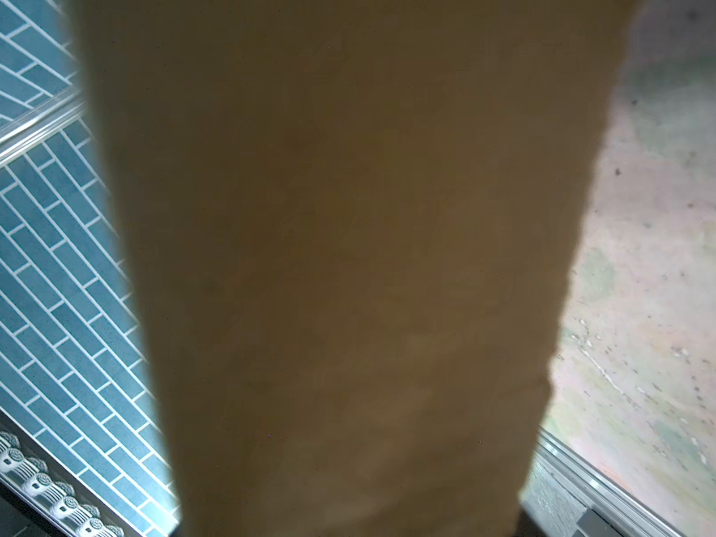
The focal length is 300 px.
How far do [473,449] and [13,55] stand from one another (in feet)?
2.52

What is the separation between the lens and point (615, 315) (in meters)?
0.16

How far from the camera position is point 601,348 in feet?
0.60

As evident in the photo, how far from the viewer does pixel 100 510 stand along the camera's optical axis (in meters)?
0.69

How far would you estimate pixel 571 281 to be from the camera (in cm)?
17.5

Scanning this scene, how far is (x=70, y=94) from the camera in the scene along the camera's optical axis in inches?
23.12

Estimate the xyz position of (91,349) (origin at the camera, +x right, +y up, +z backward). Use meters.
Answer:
(-0.605, -0.172, -0.660)

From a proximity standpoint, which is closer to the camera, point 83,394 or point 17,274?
point 17,274

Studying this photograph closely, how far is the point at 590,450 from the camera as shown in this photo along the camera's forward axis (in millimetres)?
267

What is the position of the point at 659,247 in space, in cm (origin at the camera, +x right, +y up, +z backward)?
(11.9, 0.8, -12.4)

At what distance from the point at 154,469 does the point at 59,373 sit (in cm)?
30.5

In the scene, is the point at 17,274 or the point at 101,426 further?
the point at 101,426

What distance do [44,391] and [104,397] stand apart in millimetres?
115

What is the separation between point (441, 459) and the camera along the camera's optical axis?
0.375 feet

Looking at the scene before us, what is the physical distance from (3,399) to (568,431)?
1033mm

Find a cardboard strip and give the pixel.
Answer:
(354, 233)

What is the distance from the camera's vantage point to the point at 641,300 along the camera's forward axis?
0.14 m

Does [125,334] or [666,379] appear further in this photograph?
[125,334]
